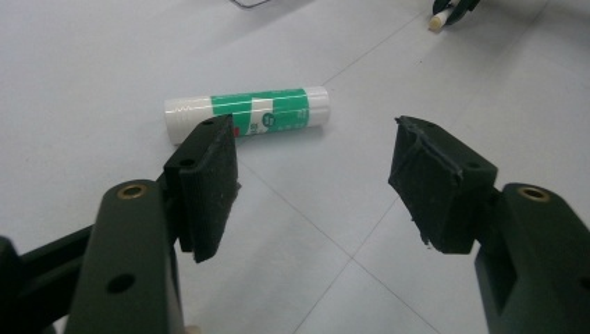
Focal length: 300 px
depth reading for the spot at pixel (201, 292) (centimeters) = 13.7
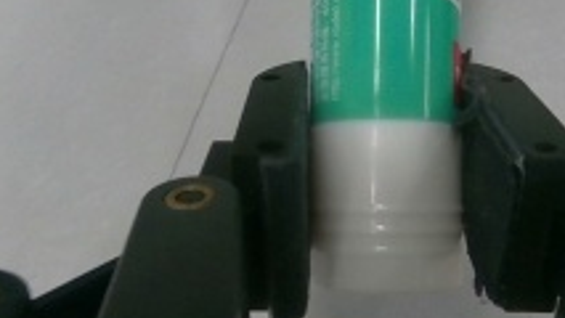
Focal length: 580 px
depth reading for the spot at pixel (550, 197) (centimeters) = 6.9
